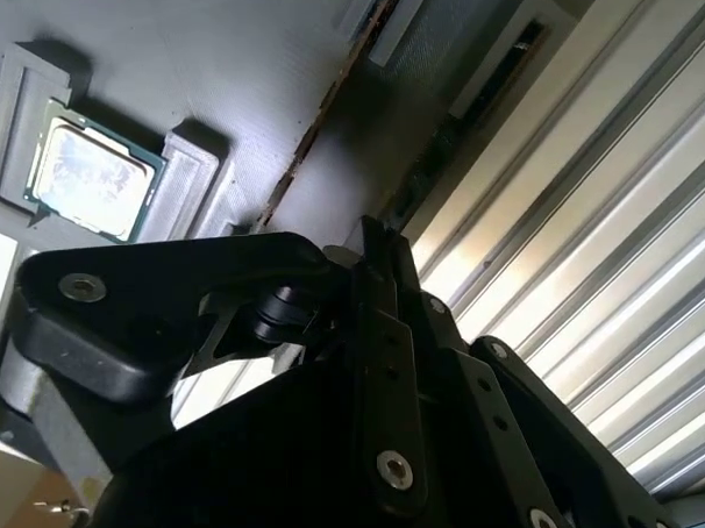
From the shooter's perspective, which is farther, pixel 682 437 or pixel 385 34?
pixel 682 437

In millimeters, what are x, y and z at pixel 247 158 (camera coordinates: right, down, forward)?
(-35, -35, 152)

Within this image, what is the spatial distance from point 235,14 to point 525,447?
0.133 metres

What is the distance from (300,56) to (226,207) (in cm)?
5.6

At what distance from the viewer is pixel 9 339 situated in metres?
0.073

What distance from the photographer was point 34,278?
0.072 metres

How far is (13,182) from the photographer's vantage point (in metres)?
0.149

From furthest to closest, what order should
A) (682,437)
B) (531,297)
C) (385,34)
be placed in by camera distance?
(682,437)
(531,297)
(385,34)

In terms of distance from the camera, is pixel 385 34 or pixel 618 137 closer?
pixel 385 34

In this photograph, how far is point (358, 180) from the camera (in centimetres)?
15.5

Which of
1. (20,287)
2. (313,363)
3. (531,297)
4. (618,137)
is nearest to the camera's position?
(20,287)

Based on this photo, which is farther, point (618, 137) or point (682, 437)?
point (682, 437)

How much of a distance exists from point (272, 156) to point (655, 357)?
7.27 inches

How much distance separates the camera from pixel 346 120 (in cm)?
14.6

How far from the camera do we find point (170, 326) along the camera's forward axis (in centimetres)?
7.6

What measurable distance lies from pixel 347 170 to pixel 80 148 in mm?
83

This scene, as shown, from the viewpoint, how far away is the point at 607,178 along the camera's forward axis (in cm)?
16.2

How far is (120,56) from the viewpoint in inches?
5.44

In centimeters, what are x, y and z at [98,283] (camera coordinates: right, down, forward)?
(-4.3, 0.3, 7.8)

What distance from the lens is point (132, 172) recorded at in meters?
0.144

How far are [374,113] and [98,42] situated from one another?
0.085 m

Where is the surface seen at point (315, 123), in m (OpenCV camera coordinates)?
(-0.012, -0.045, 0.146)

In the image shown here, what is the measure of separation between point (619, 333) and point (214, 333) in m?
0.173
